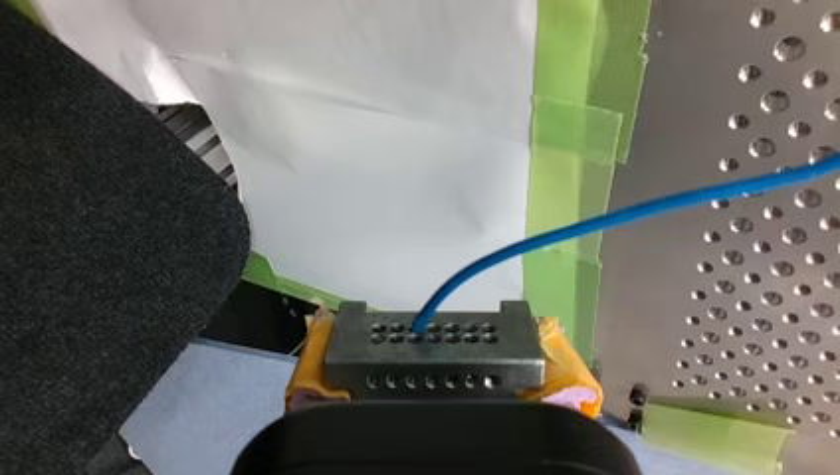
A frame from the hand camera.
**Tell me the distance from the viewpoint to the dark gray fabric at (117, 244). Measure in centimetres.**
41.7

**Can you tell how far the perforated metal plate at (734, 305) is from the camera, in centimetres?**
29.0

